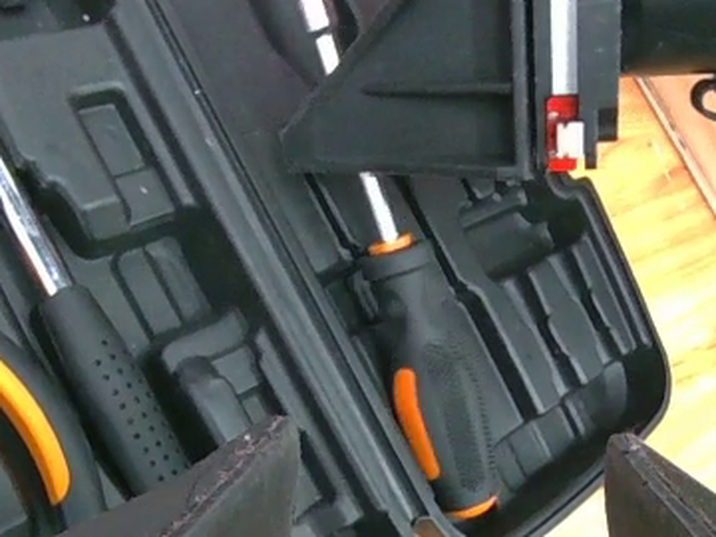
Measured from the camera, the spot at (x=528, y=386) is 0.29 m away.
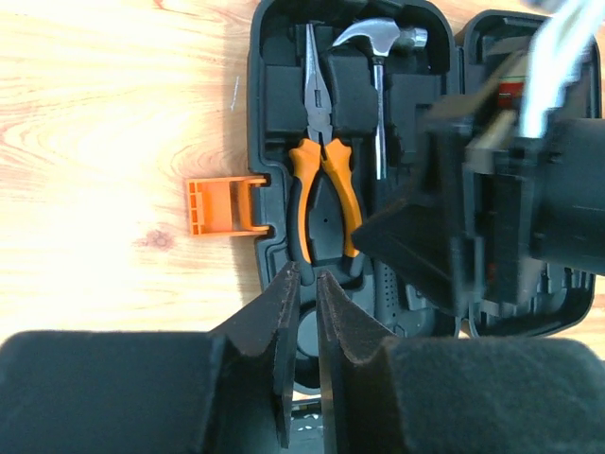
Measured from the camera, the spot at (x=458, y=305) is 0.16 m away.
